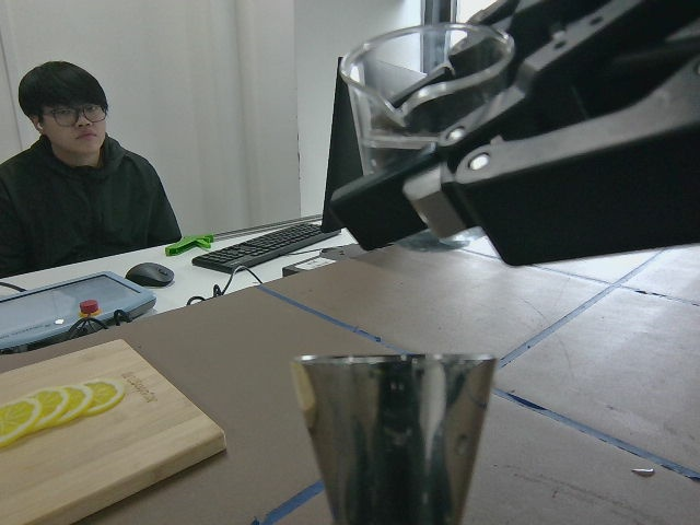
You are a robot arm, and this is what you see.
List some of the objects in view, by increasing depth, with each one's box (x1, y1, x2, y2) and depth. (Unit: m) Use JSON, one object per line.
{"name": "metal cup", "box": [292, 354, 497, 525], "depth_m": 0.128}
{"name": "wooden cutting board", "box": [0, 340, 225, 525], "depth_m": 0.372}
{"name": "yellow lemon slice", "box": [0, 397, 42, 447], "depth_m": 0.422}
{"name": "yellow lemon slice", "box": [27, 387, 69, 431], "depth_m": 0.442}
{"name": "yellow lemon slice", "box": [52, 384, 94, 425], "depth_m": 0.455}
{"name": "yellow lemon slice", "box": [83, 378, 125, 416], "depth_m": 0.470}
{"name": "light blue control tablet", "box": [0, 271, 156, 353], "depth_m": 0.875}
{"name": "black computer monitor", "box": [322, 58, 363, 232], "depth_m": 0.959}
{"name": "black computer mouse", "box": [125, 262, 174, 288], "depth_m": 1.099}
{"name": "black keyboard", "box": [192, 223, 339, 273], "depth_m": 1.278}
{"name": "green plastic clip", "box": [165, 234, 214, 256], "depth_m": 1.363}

